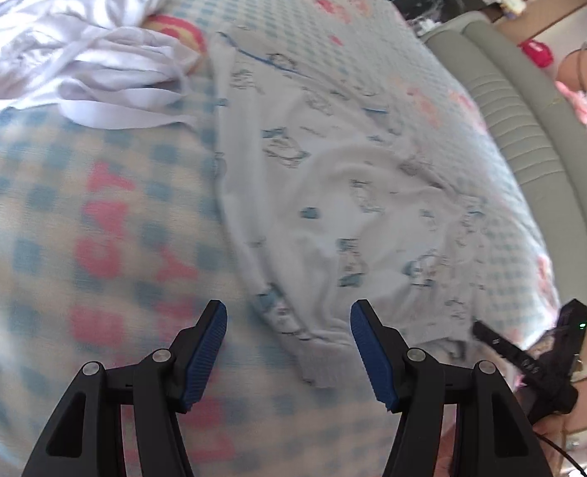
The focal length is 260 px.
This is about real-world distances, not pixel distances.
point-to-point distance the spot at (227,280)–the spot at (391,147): 26 cm
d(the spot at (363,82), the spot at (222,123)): 29 cm
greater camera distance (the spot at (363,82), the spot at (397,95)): the spot at (397,95)
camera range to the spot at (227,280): 13 cm
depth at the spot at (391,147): 29 cm
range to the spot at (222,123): 16 cm
